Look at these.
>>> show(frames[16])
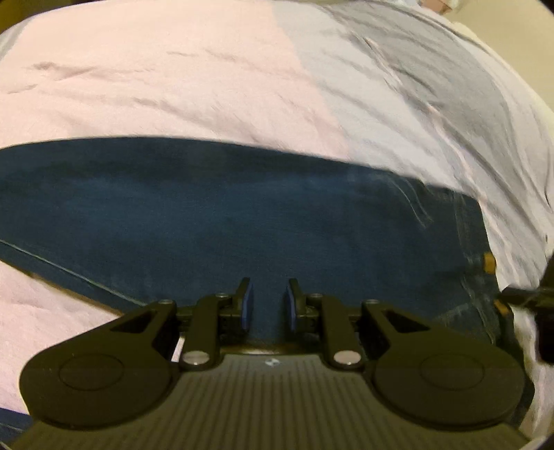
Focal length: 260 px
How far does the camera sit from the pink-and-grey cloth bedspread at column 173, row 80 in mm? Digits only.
277
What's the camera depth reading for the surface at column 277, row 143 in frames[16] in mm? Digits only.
262
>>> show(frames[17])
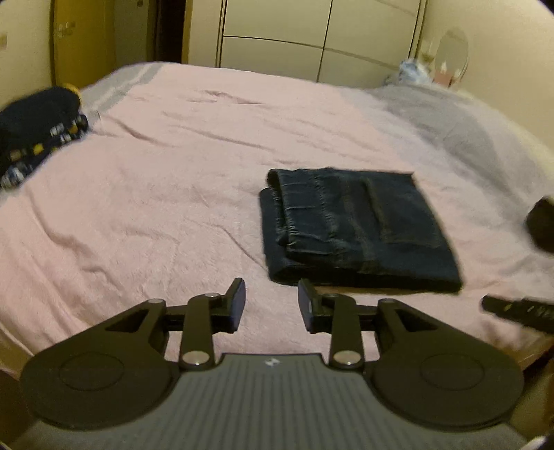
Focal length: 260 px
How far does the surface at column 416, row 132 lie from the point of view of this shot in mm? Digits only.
826
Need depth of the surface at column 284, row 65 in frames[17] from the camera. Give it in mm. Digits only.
1792
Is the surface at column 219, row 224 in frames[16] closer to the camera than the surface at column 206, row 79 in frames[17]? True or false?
true
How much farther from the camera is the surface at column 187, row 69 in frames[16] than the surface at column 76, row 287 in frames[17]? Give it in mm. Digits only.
89
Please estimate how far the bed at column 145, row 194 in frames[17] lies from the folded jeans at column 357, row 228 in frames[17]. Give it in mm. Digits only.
291
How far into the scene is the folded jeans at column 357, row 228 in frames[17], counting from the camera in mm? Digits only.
289
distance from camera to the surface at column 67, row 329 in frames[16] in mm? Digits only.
139
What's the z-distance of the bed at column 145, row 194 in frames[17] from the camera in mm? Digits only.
345
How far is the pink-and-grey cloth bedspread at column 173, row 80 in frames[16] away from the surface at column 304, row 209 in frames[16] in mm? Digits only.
247
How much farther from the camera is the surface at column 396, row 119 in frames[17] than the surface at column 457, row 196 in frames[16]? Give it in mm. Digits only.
644
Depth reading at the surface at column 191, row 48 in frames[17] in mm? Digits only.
1582
